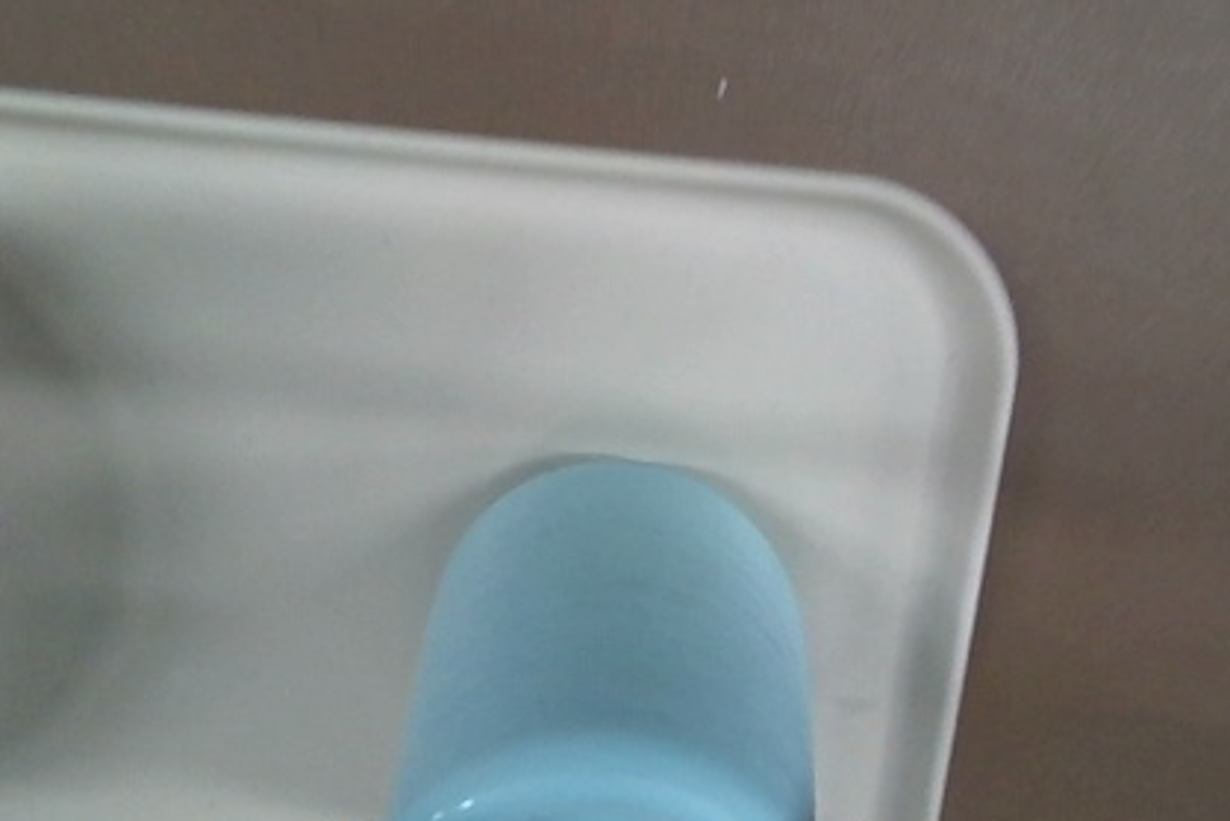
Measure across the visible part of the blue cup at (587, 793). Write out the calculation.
True size ≈ 5.2 cm
Edge pixels: (395, 793), (813, 793)
Apparent size = 813 - 395 = 418 px
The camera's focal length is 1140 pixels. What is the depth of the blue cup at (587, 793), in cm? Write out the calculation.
Distance from the camera = focal length · true size / apparent size = 1140 · 5.2 / 418 = 14.2 cm
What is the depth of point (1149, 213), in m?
0.210
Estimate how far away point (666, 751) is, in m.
0.134
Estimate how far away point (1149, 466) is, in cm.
22.2
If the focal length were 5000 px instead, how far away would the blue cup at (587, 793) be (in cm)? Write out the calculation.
Distance from the camera = focal length · true size / apparent size = 5000 · 5.2 / 418 = 62.2 cm
